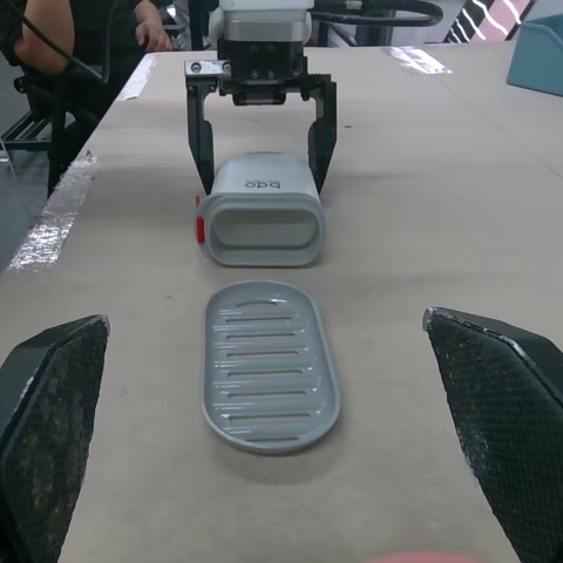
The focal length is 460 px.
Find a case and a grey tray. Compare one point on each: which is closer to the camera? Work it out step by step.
Case: at (263, 210), depth ≈ 24.4 cm
Grey tray: at (268, 366), depth ≈ 19.7 cm
Comparison: 19.7 < 24.4
Closer to the camera: grey tray
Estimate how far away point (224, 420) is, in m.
0.178
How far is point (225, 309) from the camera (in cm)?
22.9
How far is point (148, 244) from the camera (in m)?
0.283
